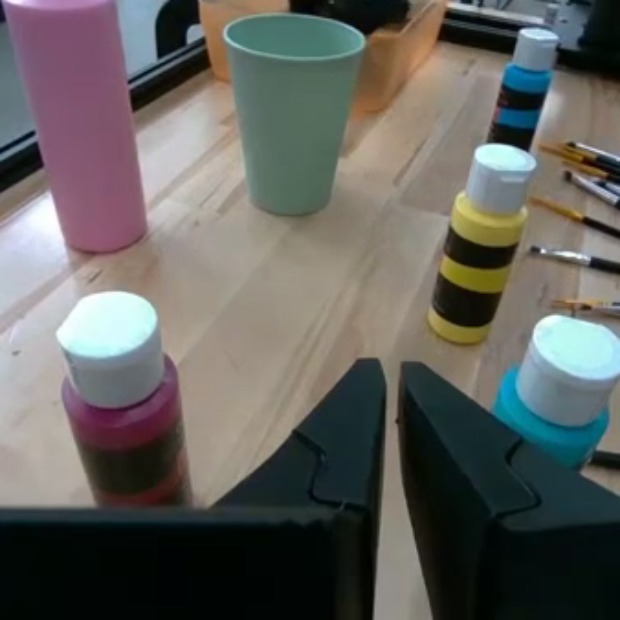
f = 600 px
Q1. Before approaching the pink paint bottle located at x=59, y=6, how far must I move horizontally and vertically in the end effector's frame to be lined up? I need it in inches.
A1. Shift 5.3 in left and 3.4 in up.

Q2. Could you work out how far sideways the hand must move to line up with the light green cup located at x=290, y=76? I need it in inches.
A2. Looks like 1.5 in left.

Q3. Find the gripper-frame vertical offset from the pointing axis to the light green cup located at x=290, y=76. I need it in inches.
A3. It's 2.3 in up.

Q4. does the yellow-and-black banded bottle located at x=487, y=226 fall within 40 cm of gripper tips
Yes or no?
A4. Yes.

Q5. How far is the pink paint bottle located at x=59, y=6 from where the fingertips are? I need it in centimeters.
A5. 25.3 cm from the fingertips.

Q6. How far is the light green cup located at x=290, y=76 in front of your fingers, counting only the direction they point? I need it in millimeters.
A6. Something like 249 mm.

